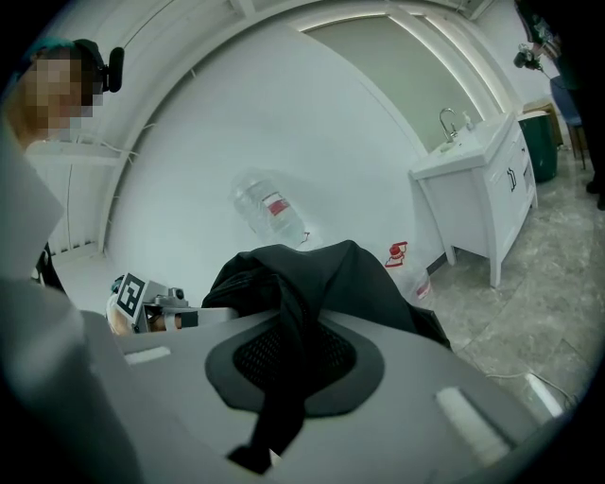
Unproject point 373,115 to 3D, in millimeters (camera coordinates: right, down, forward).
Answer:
(480, -821, 707)

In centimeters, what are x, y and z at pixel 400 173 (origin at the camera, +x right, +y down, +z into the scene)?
(65.0, -43.6, 77.9)

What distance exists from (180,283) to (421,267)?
2.015 m

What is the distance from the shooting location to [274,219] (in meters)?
0.686

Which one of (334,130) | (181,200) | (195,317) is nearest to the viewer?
(195,317)

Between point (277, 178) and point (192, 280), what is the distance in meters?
1.204

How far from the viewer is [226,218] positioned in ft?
3.163

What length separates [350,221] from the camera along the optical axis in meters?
0.886

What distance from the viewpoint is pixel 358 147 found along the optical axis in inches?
30.50

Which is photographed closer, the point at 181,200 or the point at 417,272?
the point at 417,272

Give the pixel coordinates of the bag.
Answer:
(302, 292)

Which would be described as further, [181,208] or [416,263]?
[181,208]

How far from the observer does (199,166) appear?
2.930 ft

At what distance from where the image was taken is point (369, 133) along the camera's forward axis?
74.4 centimetres

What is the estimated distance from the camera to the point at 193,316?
0.143 meters

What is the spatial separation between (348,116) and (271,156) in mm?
567

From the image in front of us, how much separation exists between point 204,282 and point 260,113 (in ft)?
4.665

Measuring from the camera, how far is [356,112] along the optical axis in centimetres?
71.4
